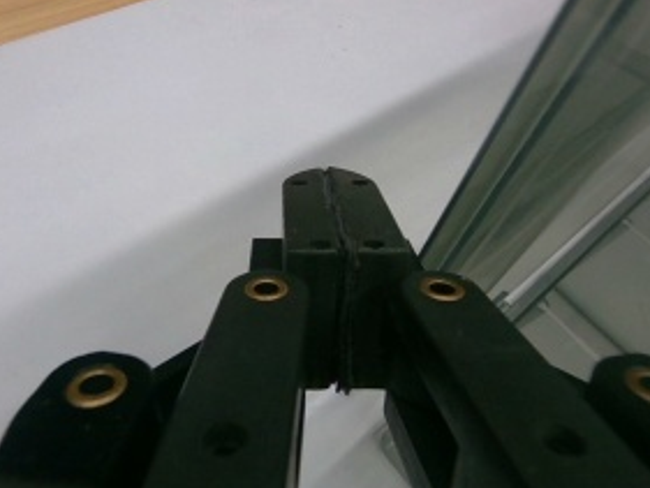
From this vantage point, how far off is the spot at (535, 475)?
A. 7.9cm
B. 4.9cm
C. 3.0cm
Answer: B
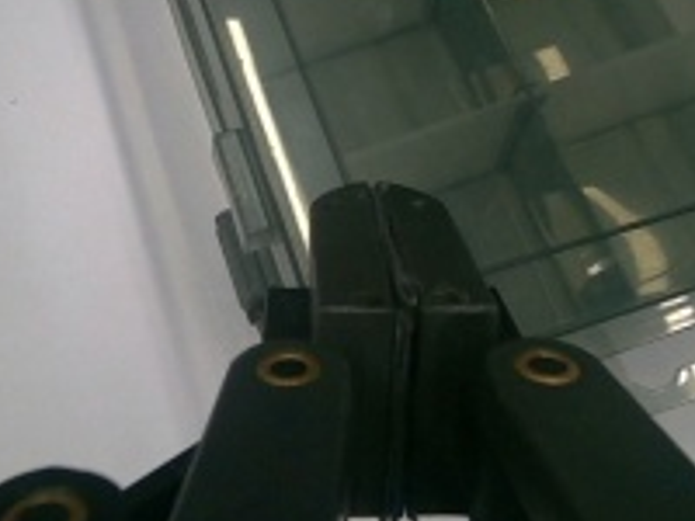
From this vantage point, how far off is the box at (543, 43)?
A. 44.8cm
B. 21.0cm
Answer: B
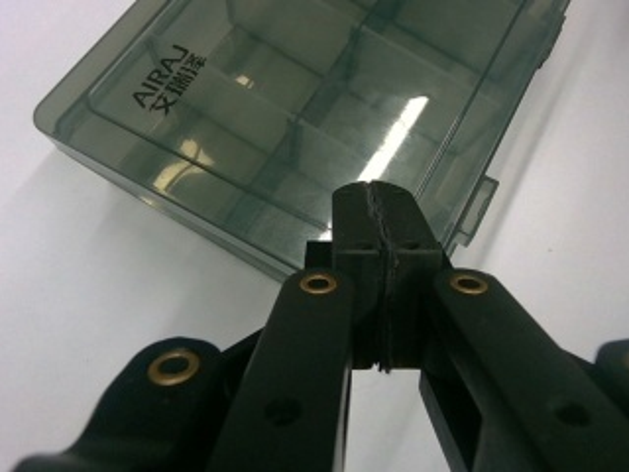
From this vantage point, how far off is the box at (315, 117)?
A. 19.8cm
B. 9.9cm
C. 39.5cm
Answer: A
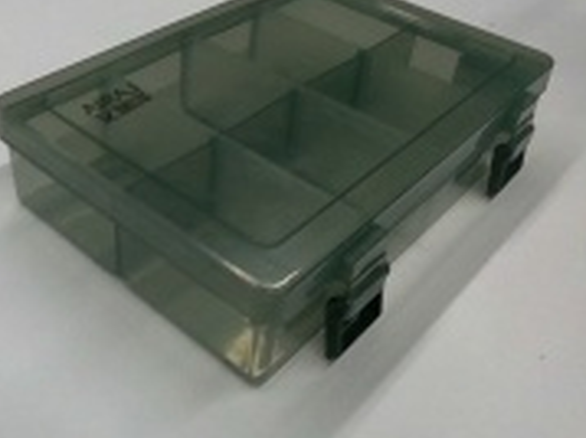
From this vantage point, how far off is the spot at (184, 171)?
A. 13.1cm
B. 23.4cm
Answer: B
